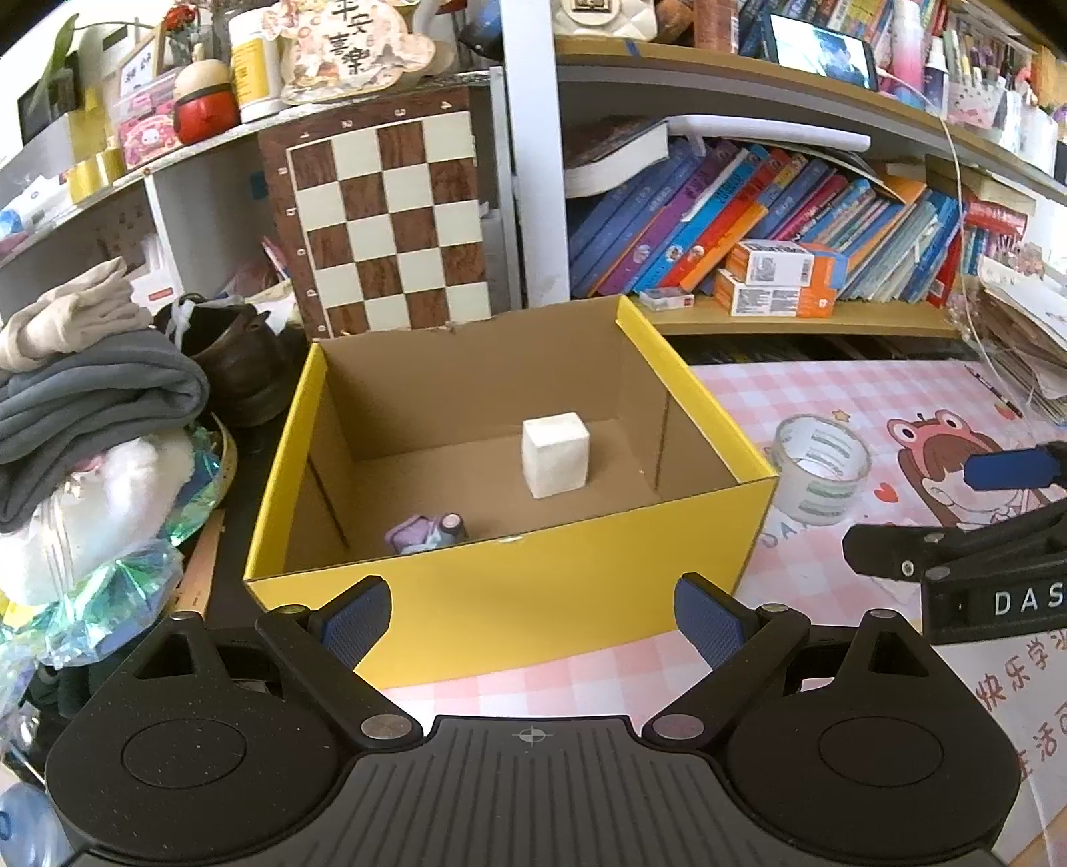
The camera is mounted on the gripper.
checking depth order, the white cube seen at (557, 441) or the box seen at (401, 423) nearer the camera? Tell me briefly. -> The closer one is the white cube.
Quick check: width of the white cube seen at (557, 441)? Tell me briefly. -> roughly 4.7 centimetres
Let me check the distance from the box seen at (401, 423) to the white cube seen at (557, 441). Tell me briefly. -> Roughly 13.7 centimetres.
